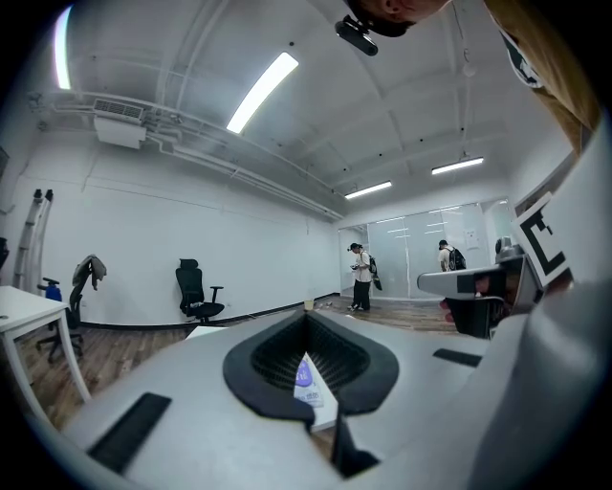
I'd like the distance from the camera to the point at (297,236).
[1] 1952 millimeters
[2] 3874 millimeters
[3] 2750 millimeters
2
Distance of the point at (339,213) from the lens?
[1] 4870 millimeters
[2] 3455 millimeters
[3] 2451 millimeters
1
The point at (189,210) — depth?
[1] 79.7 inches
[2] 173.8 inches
1
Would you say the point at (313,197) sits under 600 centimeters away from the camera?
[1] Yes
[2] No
1
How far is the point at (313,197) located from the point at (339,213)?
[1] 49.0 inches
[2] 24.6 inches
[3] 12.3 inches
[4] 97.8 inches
1
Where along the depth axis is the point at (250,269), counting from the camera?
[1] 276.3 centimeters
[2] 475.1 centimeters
1
